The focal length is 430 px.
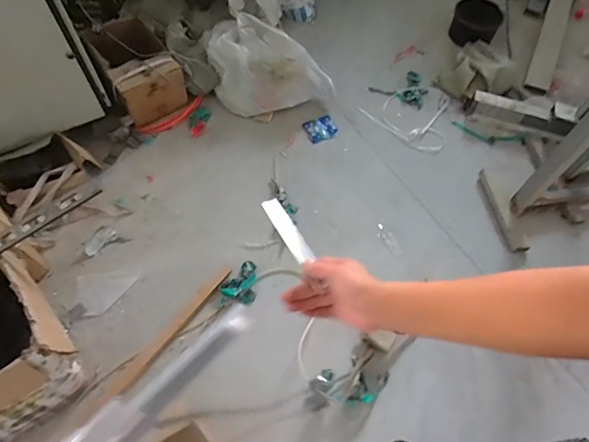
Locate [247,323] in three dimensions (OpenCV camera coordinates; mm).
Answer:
(-146, 324, 1356)

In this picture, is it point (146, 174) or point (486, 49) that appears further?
point (486, 49)

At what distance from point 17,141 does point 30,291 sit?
2.110ft

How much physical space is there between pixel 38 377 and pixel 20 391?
6.5cm

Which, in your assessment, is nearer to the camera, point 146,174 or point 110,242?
point 110,242

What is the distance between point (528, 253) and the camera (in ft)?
4.95

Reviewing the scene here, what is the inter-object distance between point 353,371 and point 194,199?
2.790ft

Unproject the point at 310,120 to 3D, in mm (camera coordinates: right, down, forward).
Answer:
(69, -428, 1815)

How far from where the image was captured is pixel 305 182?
5.407 feet

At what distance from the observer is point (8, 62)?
51.35 inches

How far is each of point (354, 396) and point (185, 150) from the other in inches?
44.17

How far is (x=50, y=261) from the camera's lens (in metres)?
1.44

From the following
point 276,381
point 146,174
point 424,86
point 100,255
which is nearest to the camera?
point 276,381

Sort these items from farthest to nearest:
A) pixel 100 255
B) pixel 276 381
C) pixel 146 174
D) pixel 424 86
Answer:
pixel 424 86
pixel 146 174
pixel 100 255
pixel 276 381

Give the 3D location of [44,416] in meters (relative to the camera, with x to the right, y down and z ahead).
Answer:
(-0.688, 0.537, 1.203)

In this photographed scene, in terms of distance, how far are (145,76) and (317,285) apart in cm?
135.5

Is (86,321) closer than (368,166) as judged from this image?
Yes

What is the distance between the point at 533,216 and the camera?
154.1cm

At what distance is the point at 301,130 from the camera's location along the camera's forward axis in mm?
1772

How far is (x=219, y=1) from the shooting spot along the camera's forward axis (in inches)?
82.29

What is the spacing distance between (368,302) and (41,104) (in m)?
1.41

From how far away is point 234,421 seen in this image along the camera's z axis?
46.94 inches

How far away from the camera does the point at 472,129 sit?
181.3 cm
